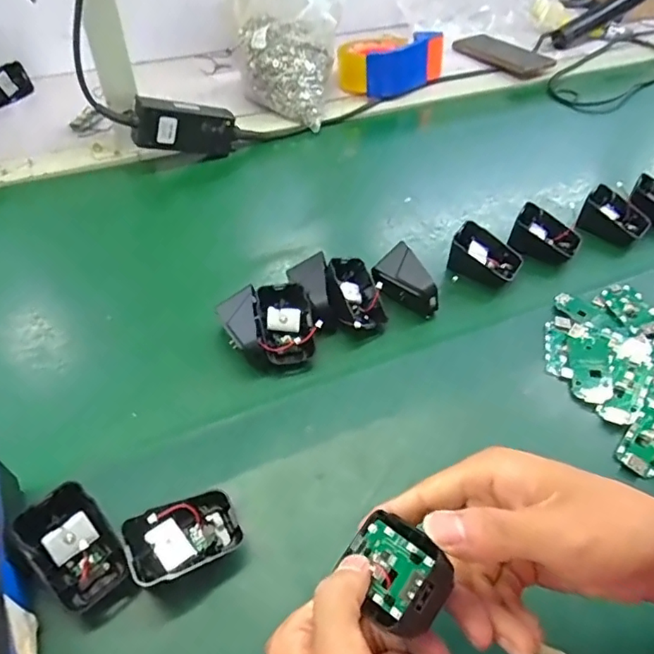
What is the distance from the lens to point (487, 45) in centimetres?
92.8

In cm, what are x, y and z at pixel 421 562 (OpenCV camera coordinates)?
(4.1, 10.3, 23.6)

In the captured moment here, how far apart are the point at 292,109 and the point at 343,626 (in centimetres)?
64.9

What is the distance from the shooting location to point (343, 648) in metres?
0.220

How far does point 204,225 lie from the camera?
0.697 m

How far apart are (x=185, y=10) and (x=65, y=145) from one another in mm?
373

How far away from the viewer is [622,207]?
23.32 inches

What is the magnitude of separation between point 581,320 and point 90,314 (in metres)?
0.576

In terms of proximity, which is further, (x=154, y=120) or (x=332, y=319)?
(x=154, y=120)

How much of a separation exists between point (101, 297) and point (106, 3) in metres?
0.333

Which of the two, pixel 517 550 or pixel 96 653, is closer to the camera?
pixel 517 550

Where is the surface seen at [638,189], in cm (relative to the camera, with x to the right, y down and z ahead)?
(34.6, -15.3, 59.5)

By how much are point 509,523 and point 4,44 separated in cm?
91.1

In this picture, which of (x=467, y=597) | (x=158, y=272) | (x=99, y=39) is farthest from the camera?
(x=158, y=272)

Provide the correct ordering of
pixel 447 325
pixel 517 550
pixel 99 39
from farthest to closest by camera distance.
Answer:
pixel 99 39 → pixel 447 325 → pixel 517 550

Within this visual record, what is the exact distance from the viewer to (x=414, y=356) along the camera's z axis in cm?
48.3

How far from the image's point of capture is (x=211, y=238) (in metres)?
0.703

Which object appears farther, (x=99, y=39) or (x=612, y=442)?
(x=99, y=39)

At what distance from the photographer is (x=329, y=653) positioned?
0.219 m

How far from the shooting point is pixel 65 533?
1.100 ft

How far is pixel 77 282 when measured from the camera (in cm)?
68.0

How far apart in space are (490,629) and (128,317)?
589 mm

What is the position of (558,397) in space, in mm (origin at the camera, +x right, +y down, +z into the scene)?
(195, 59, 451)
